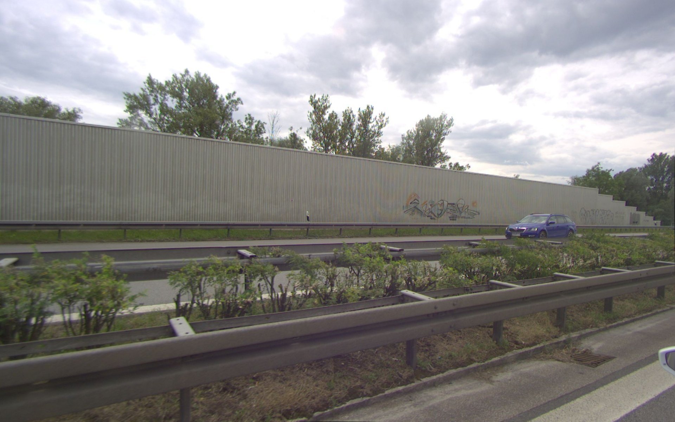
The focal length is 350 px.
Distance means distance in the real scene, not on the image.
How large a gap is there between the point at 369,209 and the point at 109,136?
45.4ft

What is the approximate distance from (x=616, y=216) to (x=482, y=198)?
26257 millimetres

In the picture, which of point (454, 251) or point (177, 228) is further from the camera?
point (177, 228)

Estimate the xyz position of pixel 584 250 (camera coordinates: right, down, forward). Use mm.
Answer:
(4239, 610, 5994)

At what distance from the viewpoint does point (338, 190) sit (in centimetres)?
2047

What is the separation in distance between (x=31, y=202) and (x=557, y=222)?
23.7m

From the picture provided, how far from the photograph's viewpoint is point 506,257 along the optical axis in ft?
17.3

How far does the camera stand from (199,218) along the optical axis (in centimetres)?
1641

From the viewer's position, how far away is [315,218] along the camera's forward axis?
64.8ft

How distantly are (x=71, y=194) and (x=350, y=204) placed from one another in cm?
1345

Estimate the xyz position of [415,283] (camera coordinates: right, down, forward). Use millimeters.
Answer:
(896, 804, 4124)

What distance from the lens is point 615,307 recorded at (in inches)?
215

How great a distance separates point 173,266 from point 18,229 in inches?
576

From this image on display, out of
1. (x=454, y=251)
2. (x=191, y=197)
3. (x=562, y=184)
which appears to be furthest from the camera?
(x=562, y=184)

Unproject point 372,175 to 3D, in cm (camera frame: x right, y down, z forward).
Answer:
(204, -232, 2178)

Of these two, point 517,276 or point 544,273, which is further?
point 544,273

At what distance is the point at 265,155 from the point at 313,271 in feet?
49.8

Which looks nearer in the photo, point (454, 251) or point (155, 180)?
point (454, 251)

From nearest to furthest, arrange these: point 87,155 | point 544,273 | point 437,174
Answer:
1. point 544,273
2. point 87,155
3. point 437,174

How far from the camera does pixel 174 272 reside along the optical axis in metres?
3.02

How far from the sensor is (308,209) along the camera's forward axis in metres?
19.5

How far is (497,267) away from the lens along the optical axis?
457 centimetres

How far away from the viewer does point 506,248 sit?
5357mm
